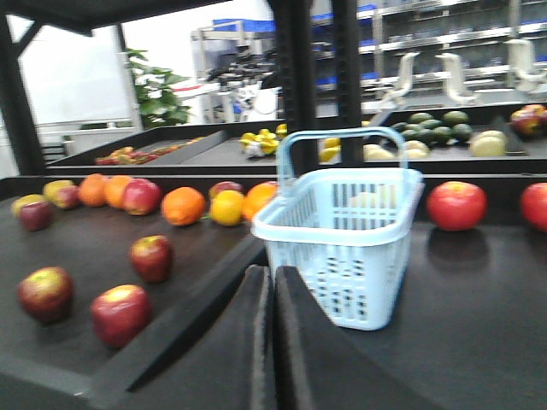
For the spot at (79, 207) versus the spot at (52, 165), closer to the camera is the spot at (79, 207).
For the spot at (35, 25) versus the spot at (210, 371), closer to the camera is the spot at (210, 371).
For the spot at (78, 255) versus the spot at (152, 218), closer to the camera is the spot at (78, 255).
